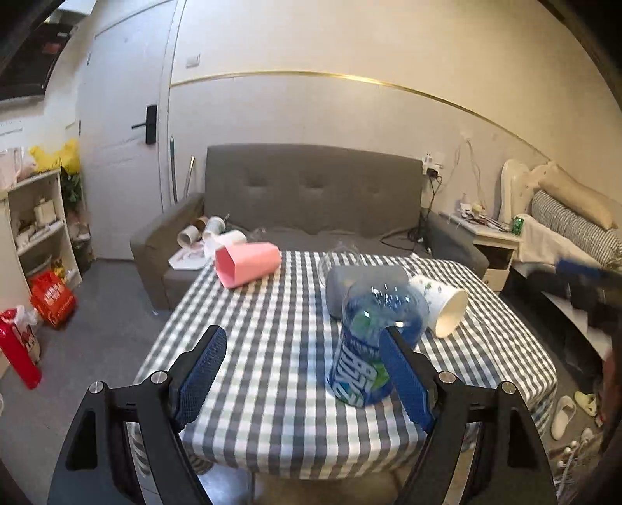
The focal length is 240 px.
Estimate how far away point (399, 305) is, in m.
0.164
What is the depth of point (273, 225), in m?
1.174
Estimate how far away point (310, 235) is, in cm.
114.2
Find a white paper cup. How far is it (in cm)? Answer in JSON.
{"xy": [448, 302], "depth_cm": 25.1}
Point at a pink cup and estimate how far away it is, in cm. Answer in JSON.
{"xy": [240, 263], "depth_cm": 33.4}
